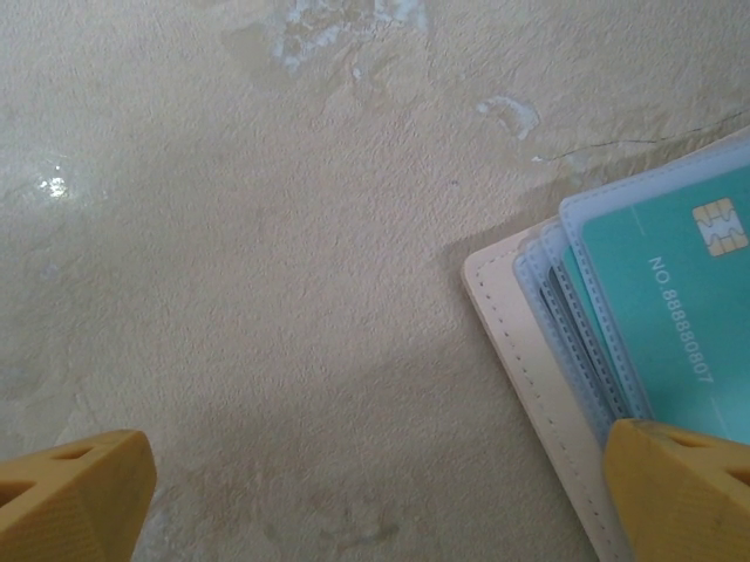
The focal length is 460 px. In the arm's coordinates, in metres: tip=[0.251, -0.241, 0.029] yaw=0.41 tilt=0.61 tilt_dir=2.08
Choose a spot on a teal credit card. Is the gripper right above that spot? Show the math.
Teal credit card: pixel (670, 254)
Going straight down, the gripper lands at: (378, 432)
Offset right in the picture: about 0.062 m
Offset up in the picture: about 0.040 m
Picture right, in the arm's axes = (cos(yaw), sin(yaw)) = (cos(0.41), sin(0.41)) = (0.917, 0.399)
Picture up, in the arm's axes = (-sin(yaw), cos(yaw)) = (-0.399, 0.917)
Move = offset right * picture right + offset up * picture up = 0.062 * (0.917, 0.399) + 0.040 * (-0.399, 0.917) = (0.041, 0.061) m
Target = tip + move = (0.251, -0.241) + (0.041, 0.061) = (0.292, -0.180) m
Length of the move = sqrt(0.041^2 + 0.061^2) = 0.073 m
Lined up (within 0.02 m)? 0.073 >= 0.02, so no
